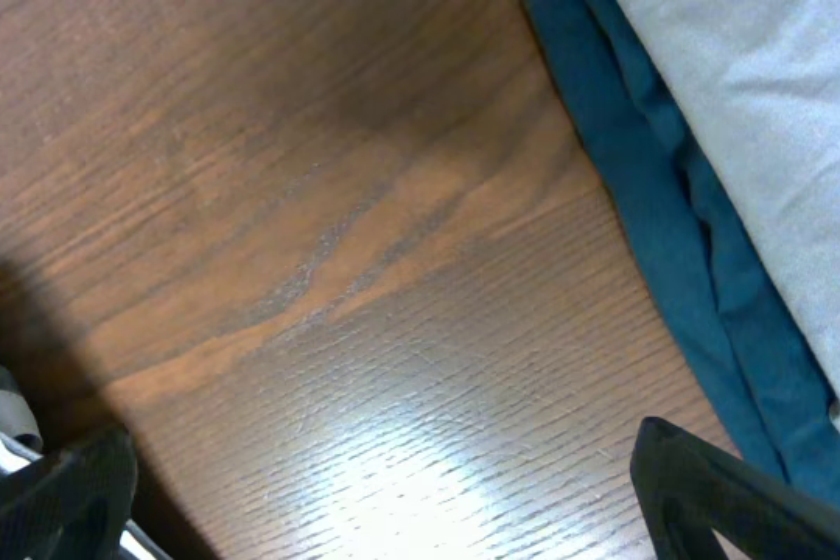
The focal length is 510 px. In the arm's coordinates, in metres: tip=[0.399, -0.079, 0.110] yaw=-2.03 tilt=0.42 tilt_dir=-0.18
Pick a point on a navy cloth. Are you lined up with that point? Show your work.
Navy cloth: pixel (665, 234)
Spot straight below the gripper: (416, 353)
Offset right in the picture ≈ 0.097 m
Offset up in the picture ≈ 0.051 m
Picture right, in the arm's axes = (cos(yaw), sin(yaw)) = (cos(-2.03), sin(-2.03)) = (-0.443, -0.896)
Picture up, in the arm's axes = (-sin(yaw), cos(yaw)) = (0.896, -0.443)
Move = offset right · picture right + offset up · picture up = 0.097 · (-0.443, -0.896) + 0.051 · (0.896, -0.443) = (0.003, -0.110) m
Target = tip + move = (0.399, -0.079) + (0.003, -0.110) = (0.402, -0.189) m
Length of the move = √(0.003² + (-0.110)²) = 0.110 m
Lined up (within 0.02 m)? 0.110 ≥ 0.02, so no
